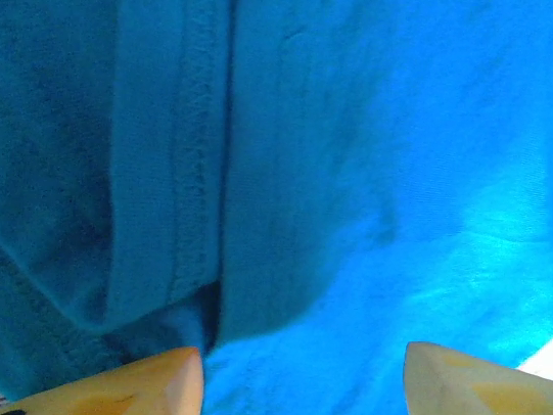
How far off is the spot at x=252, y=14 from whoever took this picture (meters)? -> The spot at x=252, y=14 sits about 0.082 m away.
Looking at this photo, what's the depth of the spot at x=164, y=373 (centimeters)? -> That's 7.7 cm.
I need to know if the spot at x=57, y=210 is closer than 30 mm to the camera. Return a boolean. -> false
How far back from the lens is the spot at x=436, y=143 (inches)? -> I'd estimate 4.5 in.
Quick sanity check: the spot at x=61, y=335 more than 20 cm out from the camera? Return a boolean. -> false
